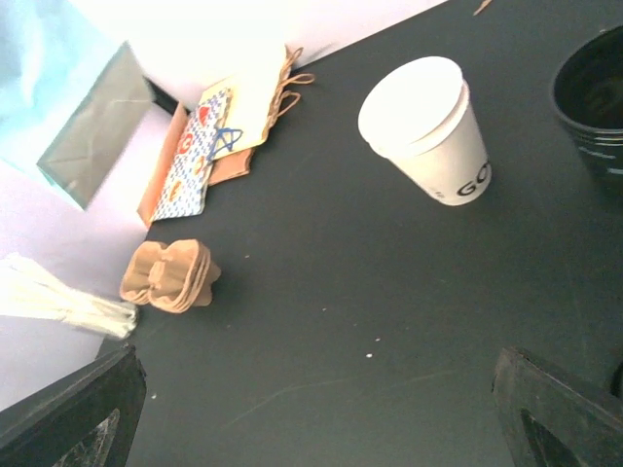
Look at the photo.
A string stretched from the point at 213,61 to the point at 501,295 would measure 73 cm.
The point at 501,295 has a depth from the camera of 32 cm.
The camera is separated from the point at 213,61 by 80 cm.
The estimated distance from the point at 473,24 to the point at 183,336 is 59 cm.
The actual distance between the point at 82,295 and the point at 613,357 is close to 70 cm.
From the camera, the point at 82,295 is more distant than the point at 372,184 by 17 cm.
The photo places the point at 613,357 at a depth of 26 cm.
